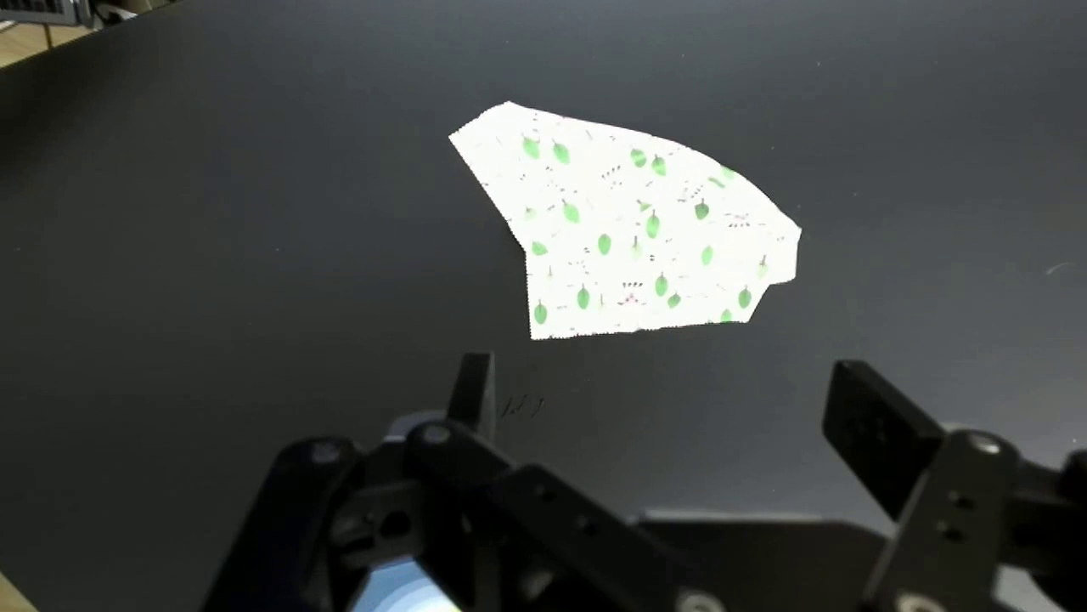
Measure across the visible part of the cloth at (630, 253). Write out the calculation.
Physical size ≈ 17.8 cm
Endpoints: (620, 127), (637, 330)
Size in pixels = √((637 - 620)² + (330 - 127)²) = 204 px
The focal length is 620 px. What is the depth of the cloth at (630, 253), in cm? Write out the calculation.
Distance = focal length · physical size / size in pixels = 620 · 17.8 / 204 = 54.1 cm
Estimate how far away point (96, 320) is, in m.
0.51
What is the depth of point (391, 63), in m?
0.46
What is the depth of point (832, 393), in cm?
15.9
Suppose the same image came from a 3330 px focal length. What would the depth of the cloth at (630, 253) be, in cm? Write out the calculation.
Distance = focal length · physical size / size in pixels = 3330 · 17.8 / 204 = 290.6 cm
